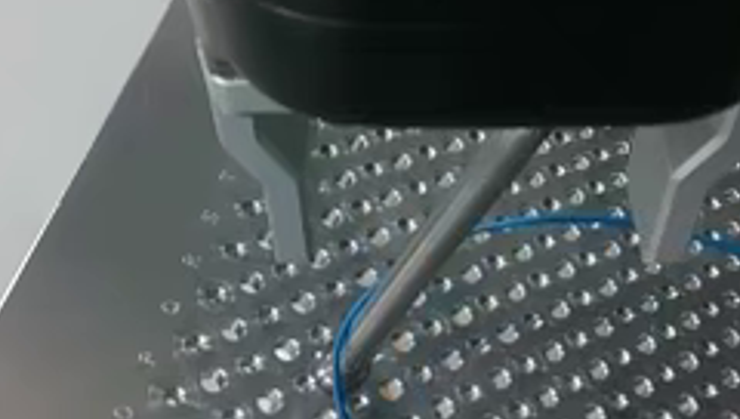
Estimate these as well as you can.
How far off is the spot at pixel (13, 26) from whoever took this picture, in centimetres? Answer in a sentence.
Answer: In this image, the depth of the spot at pixel (13, 26) is roughly 36.8 cm.
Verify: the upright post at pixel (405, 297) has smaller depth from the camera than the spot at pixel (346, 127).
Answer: Yes.
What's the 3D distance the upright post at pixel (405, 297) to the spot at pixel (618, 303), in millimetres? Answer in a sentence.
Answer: The segment joining the upright post at pixel (405, 297) and the spot at pixel (618, 303) has a length of 149 mm.
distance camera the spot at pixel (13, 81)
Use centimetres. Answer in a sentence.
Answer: From the viewpoint of this photo, the spot at pixel (13, 81) is 35.5 cm away.
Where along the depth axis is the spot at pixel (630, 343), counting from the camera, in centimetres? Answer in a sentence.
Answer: The camera sees the spot at pixel (630, 343) at a depth of 38.3 cm.
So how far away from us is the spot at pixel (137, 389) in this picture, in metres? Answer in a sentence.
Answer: The spot at pixel (137, 389) appears at a camera distance of 0.310 m.
